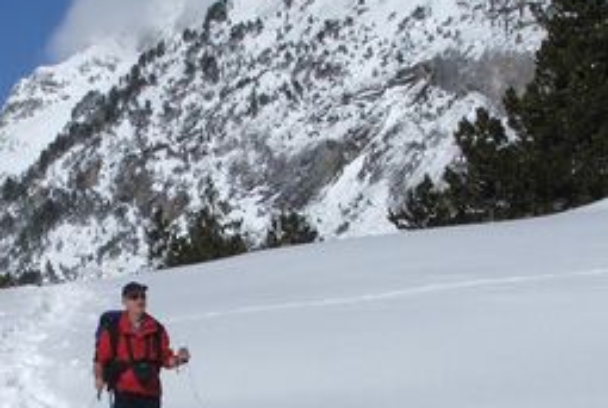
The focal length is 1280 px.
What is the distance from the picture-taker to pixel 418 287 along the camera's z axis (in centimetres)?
1900

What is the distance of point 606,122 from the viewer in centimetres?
3607

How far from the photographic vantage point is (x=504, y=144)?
39.0m

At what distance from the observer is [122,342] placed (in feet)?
37.4

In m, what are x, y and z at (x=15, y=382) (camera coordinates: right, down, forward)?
(-3.71, 2.31, 16.30)

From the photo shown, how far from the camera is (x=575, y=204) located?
120 ft

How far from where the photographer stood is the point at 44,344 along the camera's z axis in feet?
61.7

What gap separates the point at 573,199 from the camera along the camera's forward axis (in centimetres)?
3654

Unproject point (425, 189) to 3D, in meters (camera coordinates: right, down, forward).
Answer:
(3.96, -0.48, 42.55)

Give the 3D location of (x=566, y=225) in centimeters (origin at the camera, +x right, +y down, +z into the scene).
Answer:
(470, 38, 2365)

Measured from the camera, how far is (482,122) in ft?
130

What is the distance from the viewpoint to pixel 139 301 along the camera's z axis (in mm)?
11520
